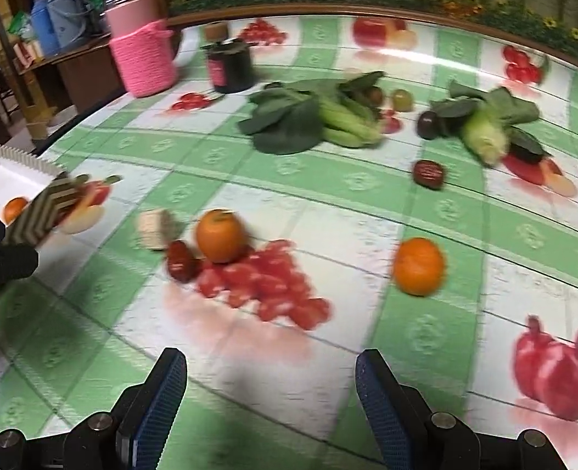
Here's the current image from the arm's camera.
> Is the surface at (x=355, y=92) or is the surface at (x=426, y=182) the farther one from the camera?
surface at (x=355, y=92)
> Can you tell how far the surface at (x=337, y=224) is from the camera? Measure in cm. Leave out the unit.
21.6
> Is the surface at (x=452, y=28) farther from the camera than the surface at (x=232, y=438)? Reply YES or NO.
YES
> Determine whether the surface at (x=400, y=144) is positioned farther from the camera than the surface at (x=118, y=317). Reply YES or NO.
YES
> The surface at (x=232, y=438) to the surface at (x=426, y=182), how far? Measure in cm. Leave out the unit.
20.6
